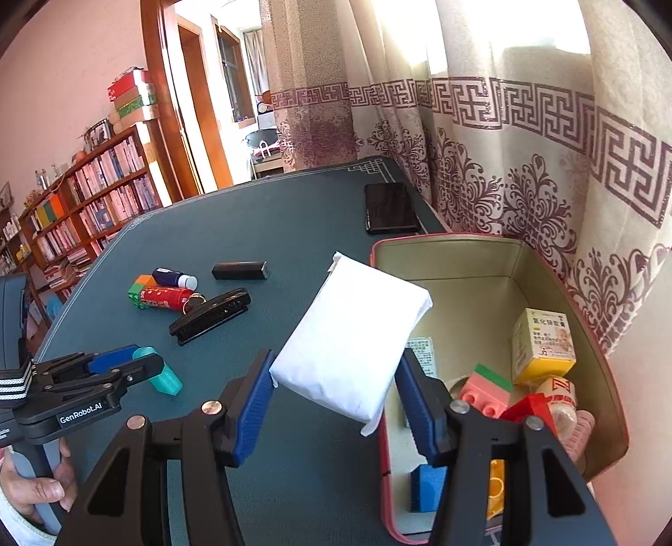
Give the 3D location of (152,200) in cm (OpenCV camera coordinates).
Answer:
(-105.7, -43.2, 126.5)

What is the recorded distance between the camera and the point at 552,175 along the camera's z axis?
0.557 ft

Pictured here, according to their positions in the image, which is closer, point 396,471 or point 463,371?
point 396,471

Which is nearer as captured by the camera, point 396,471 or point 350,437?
point 396,471

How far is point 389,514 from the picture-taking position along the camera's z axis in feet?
0.294

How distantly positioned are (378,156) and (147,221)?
0.637 metres

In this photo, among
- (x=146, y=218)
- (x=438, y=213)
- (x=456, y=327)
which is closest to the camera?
(x=456, y=327)

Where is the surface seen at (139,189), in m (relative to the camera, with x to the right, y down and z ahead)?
(-1.131, -0.496, 1.212)

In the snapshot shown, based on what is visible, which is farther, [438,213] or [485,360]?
[438,213]

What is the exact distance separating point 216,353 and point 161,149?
1531 millimetres

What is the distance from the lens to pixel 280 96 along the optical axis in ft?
1.854

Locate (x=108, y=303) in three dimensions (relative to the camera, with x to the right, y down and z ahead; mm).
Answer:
(-403, 47, 353)

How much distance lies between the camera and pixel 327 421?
19.0cm

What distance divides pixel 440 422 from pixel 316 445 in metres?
0.144

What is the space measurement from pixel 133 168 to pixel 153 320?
139.1 cm

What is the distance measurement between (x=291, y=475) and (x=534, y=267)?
0.296m

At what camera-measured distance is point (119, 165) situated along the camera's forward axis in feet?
3.622

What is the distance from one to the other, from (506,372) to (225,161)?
8.945 feet

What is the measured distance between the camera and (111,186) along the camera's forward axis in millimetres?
1134

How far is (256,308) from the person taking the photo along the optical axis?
0.972ft

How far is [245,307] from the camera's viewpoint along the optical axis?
294 millimetres

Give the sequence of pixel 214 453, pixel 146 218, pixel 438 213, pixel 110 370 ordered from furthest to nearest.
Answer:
pixel 146 218, pixel 438 213, pixel 110 370, pixel 214 453

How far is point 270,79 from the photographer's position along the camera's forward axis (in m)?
0.551
